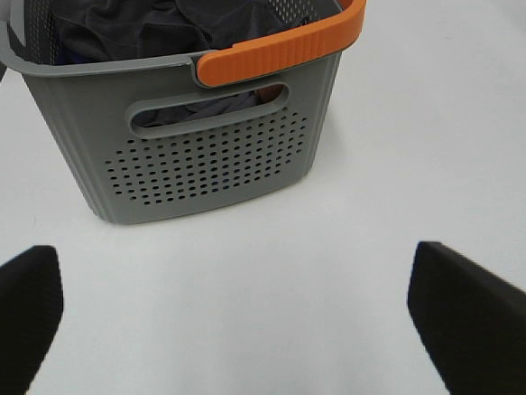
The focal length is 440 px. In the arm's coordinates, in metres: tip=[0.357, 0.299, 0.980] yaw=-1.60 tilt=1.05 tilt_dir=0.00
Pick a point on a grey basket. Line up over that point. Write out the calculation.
Grey basket: at (138, 175)
Where the gripper would land: below the image
Offset right in the image ~ -0.082 m
Offset up in the image ~ 0.168 m
Image right, in the arm's axes = (cos(yaw), sin(yaw)) = (cos(-1.60), sin(-1.60)) = (-0.029, -1.000)
Image up, in the arm's axes = (-sin(yaw), cos(yaw)) = (1.000, -0.029)
Move = offset right * image right + offset up * image up = -0.082 * (-0.029, -1.000) + 0.168 * (1.000, -0.029) = (0.170, 0.077) m
Target = tip + move = (0.357, 0.299) + (0.170, 0.077) = (0.527, 0.376) m
Distance to move = sqrt(0.170**2 + 0.077**2) = 0.187 m
Lined up already (within 0.02 m)? 0.187 >= 0.02, so no
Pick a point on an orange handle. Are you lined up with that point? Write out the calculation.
Orange handle: at (266, 55)
Where the gripper would land: below the image
Offset right in the image ~ 0.020 m
Offset up in the image ~ 0.186 m
Image right, in the arm's axes = (cos(yaw), sin(yaw)) = (cos(-1.60), sin(-1.60)) = (-0.029, -1.000)
Image up, in the arm's axes = (-sin(yaw), cos(yaw)) = (1.000, -0.029)
Move = offset right * image right + offset up * image up = 0.020 * (-0.029, -1.000) + 0.186 * (1.000, -0.029) = (0.185, -0.025) m
Target = tip + move = (0.357, 0.299) + (0.185, -0.025) = (0.542, 0.274) m
Distance to move = sqrt(0.185**2 + (-0.025)**2) = 0.187 m
Lined up (within 0.02 m)? 0.187 >= 0.02, so no
